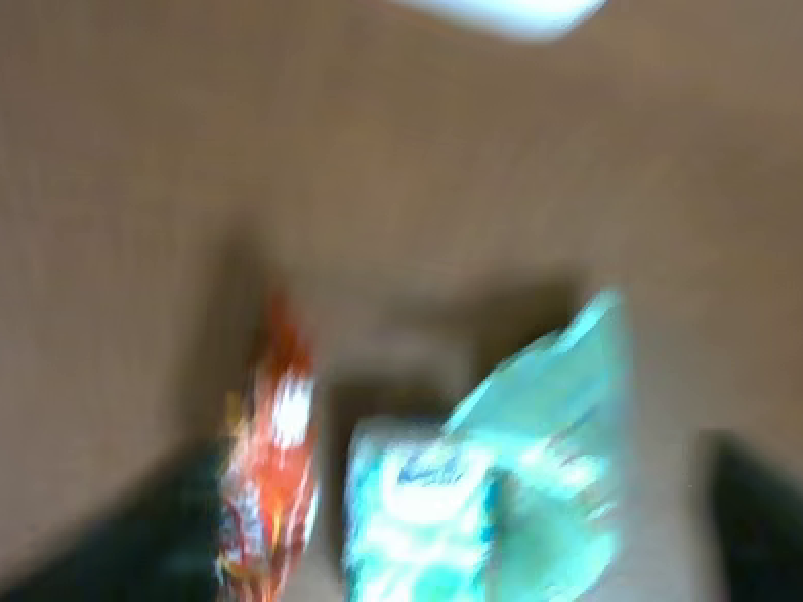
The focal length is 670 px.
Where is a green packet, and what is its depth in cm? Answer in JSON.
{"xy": [543, 414], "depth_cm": 25.3}
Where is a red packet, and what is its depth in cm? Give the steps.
Pixel: (267, 486)
Edges: (229, 448), (311, 452)
Span in the image = √((311 - 229)² + (452 - 448)²) = 82 px
Real span ≈ 2.8 cm
Depth = focal length × real span / span in the image = 670 × 2.8 / 82 = 22.9 cm
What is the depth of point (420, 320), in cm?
27.7
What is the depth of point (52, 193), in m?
0.230
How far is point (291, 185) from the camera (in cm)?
25.6
